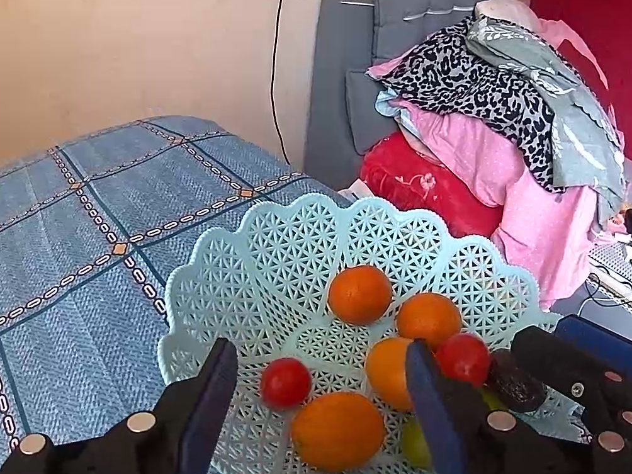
the red tomato located at x=285, y=384_width (centimeters):
2.5
farther object (the blue checked bedspread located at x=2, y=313 | the red tomato located at x=285, y=384):
blue checked bedspread
